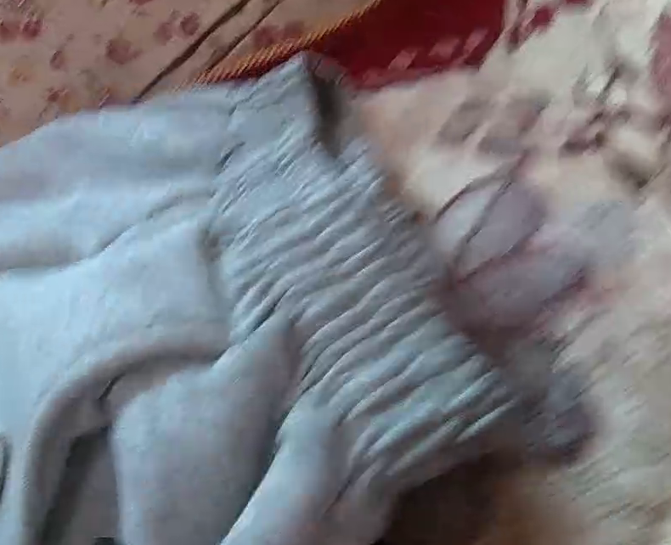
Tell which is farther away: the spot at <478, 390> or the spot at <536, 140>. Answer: spot at <536, 140>
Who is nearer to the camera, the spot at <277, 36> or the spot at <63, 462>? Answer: spot at <63, 462>
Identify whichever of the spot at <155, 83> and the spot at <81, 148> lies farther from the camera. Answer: spot at <155, 83>
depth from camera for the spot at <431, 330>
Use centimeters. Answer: 12.8
